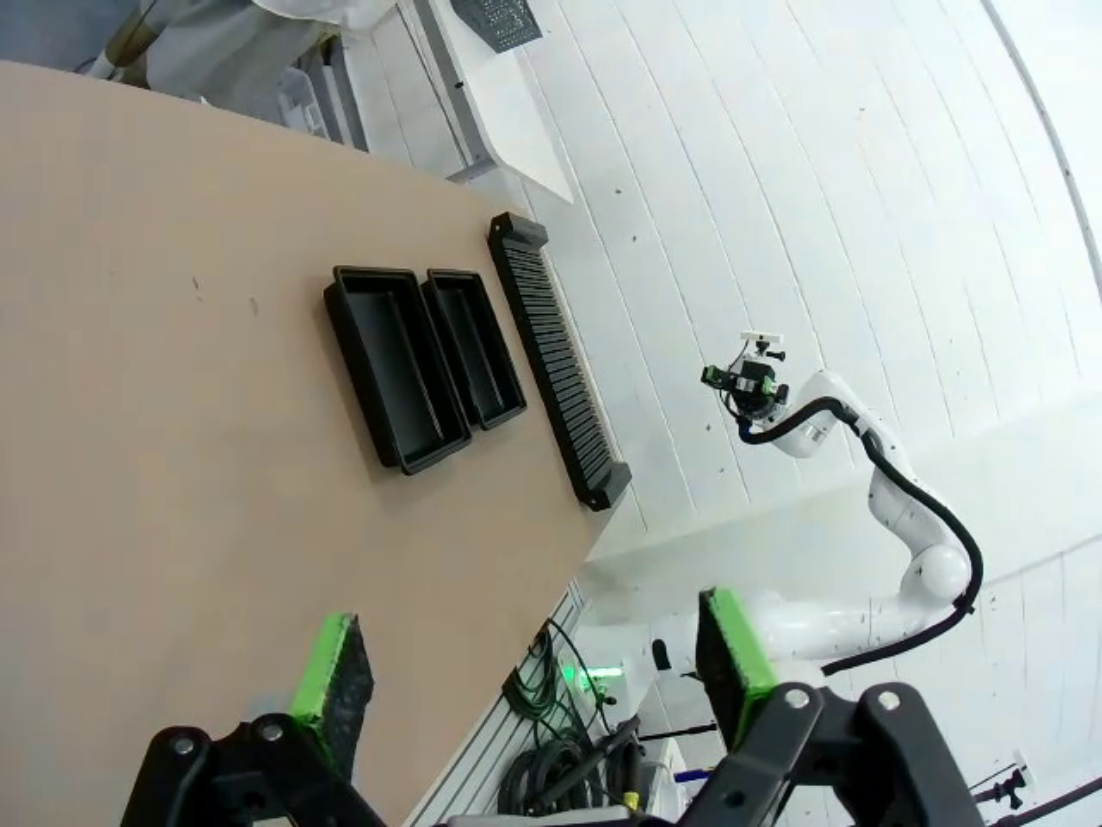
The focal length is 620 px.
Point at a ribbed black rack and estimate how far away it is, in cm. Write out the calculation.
Position in the image: (598, 478)
Endpoints: (508, 214), (610, 505)
Span in pixels = √((610 - 508)² + (505 - 214)²) = 308 px
Actual span ≈ 46.8 cm
Depth = focal length · actual span / span in pixels = 620 · 46.8 / 308 = 94.2 cm
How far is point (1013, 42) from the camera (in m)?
1.460
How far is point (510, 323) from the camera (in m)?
0.901
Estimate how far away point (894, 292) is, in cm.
178.6
